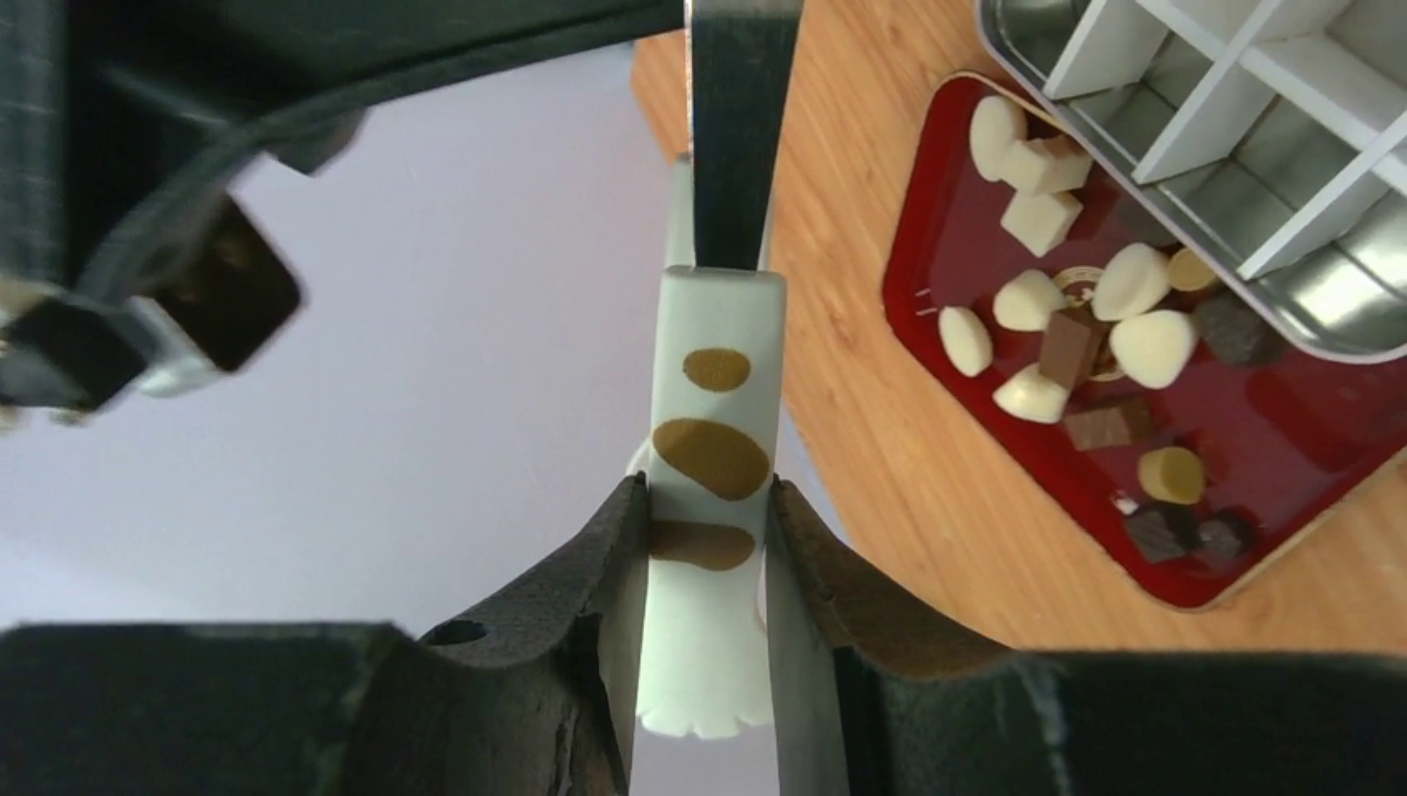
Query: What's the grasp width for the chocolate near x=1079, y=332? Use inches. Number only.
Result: 1.0
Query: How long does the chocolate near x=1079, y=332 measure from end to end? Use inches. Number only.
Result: 1.5
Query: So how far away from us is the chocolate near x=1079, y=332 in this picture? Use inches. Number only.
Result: 12.7
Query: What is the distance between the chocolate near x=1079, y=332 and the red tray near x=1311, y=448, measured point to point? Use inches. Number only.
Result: 3.8
